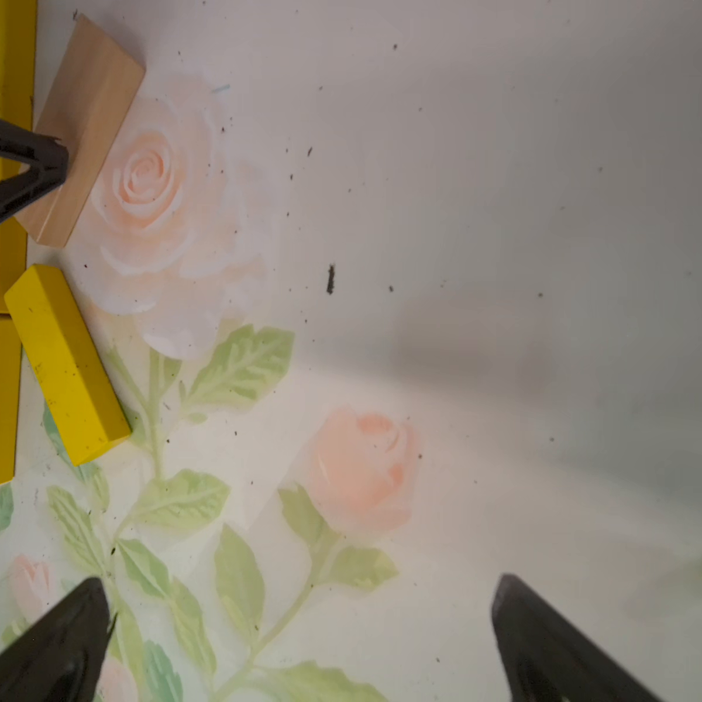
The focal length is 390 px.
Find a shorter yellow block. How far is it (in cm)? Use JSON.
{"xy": [92, 425], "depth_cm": 19.0}
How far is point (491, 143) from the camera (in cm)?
12.8
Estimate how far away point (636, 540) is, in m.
0.12
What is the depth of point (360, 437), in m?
0.15
